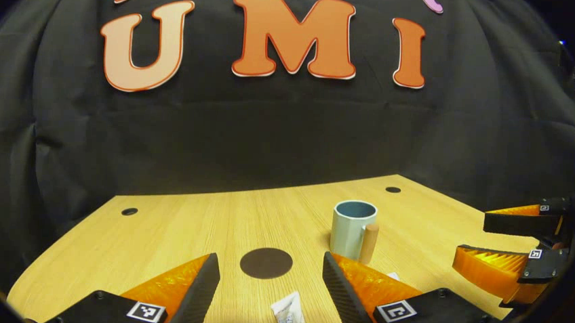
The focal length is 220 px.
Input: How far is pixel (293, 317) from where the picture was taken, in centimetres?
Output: 20.7cm
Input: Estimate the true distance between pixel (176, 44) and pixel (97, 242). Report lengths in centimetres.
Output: 58.6cm
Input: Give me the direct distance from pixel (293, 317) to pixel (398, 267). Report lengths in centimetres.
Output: 19.7cm
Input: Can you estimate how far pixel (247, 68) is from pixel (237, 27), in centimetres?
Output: 14.0cm
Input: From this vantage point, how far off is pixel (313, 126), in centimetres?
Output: 62.6cm
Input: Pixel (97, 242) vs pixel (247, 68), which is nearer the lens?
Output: pixel (97, 242)
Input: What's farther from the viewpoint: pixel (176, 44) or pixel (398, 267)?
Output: pixel (176, 44)
